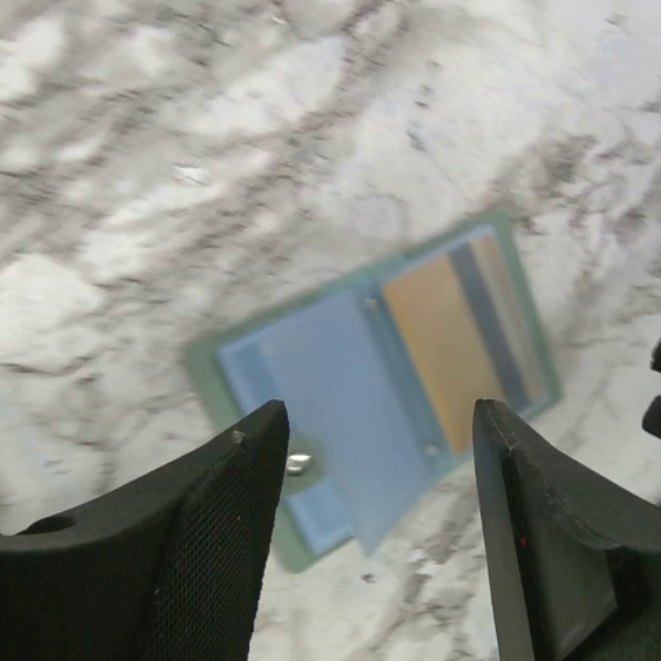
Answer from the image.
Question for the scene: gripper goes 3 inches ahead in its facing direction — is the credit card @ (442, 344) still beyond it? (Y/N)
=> Y
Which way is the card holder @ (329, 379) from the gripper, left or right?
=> left
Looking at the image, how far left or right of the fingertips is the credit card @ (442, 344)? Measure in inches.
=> 0.9 inches to the right
